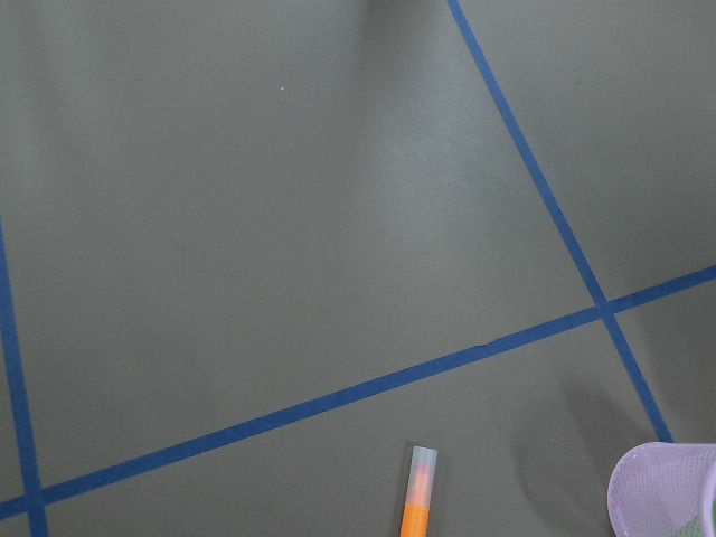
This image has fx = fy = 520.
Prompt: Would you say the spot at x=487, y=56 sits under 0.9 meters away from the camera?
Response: Yep.

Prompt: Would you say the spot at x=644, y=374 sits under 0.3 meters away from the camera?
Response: Nope.

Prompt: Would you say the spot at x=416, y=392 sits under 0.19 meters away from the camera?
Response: Nope.

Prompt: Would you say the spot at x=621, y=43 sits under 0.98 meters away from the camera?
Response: Yep.

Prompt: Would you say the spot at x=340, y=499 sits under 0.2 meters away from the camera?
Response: Nope.

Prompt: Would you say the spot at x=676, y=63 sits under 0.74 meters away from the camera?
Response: Yep.

